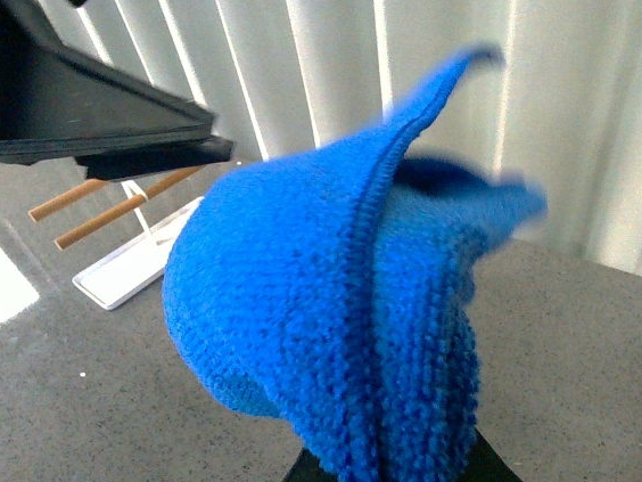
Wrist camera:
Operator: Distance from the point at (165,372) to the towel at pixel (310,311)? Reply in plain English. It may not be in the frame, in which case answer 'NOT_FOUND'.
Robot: Estimated: 49.0 cm.
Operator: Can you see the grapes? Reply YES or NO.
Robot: NO.
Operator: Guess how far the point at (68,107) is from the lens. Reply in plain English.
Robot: 14.4 cm or so.
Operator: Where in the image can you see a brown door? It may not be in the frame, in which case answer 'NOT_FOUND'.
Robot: NOT_FOUND
